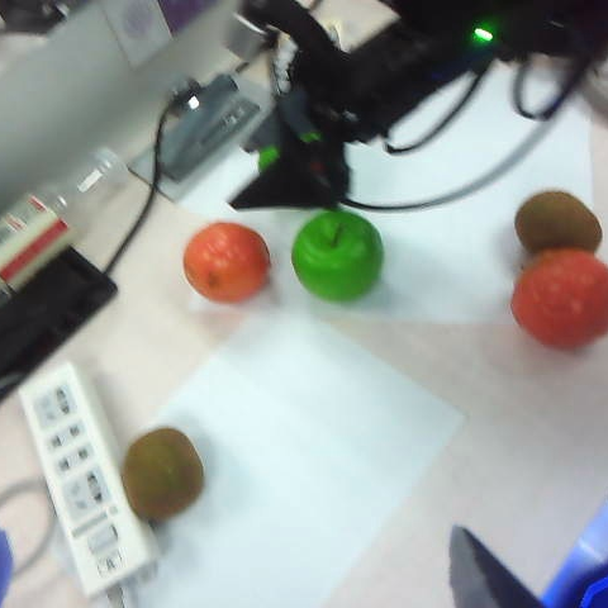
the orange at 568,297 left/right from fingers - Right by 21.2 centimetres.
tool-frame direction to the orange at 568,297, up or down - Down.
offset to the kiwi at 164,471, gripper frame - Left by 8.1 centimetres, then down by 24.0 centimetres, then forward by 25.3 centimetres.
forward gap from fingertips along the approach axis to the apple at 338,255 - 37.1 centimetres.
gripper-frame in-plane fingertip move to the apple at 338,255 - Right by 5.4 centimetres, then down by 11.4 centimetres.
